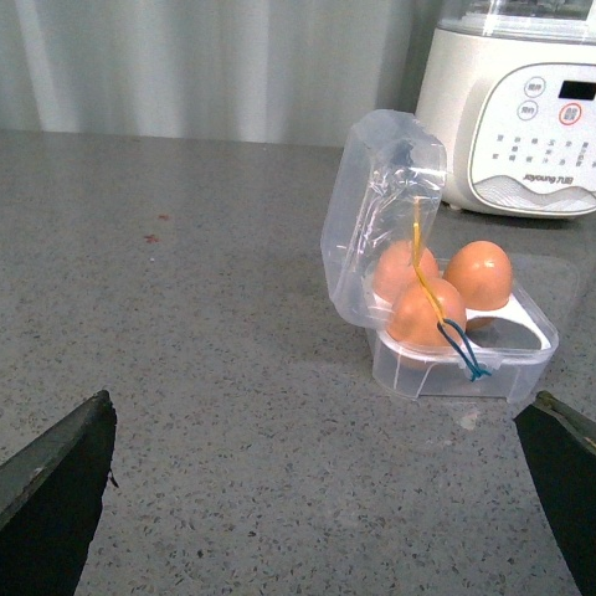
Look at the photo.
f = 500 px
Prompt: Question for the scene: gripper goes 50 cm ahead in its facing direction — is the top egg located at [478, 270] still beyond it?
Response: no

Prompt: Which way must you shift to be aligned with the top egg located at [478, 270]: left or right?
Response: right

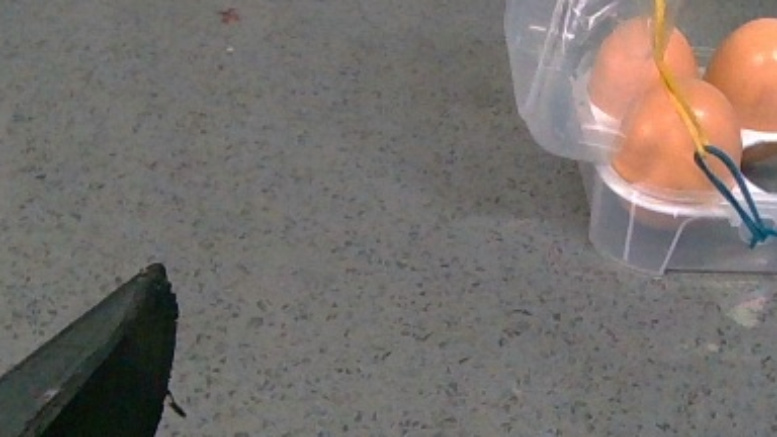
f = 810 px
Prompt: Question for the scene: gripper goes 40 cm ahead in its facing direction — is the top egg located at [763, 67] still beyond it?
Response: no

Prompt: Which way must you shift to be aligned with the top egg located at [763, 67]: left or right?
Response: right

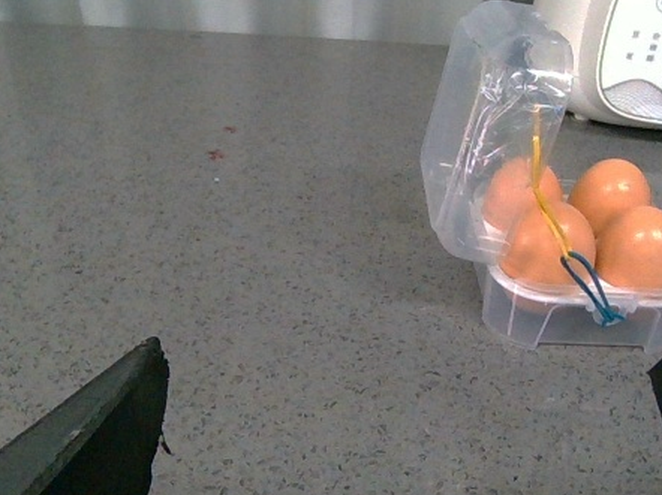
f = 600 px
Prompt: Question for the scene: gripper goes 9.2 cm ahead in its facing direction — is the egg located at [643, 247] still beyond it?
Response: yes

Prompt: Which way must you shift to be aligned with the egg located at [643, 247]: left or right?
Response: right

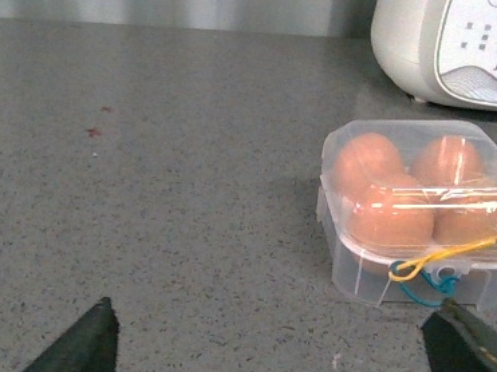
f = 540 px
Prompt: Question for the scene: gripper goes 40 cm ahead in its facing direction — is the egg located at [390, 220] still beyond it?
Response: no

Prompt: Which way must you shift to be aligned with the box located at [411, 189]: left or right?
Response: right

